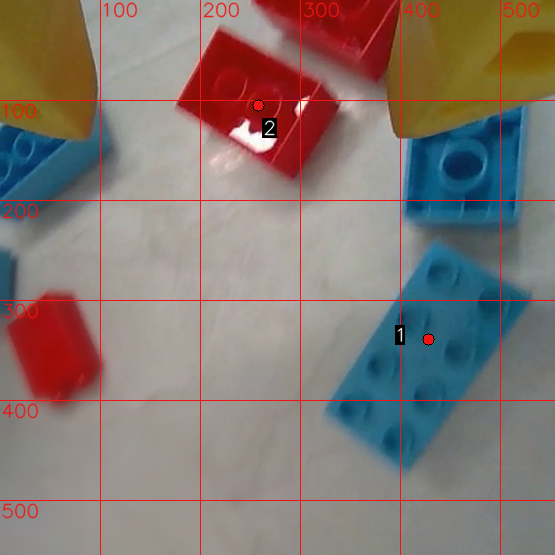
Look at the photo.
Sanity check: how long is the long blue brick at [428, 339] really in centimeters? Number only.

6.2

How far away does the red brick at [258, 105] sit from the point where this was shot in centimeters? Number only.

18.5

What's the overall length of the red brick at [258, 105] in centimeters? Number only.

5.2

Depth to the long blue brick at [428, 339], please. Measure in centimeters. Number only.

15.9

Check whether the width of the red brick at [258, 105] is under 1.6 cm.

no

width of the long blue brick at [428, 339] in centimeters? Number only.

3.1

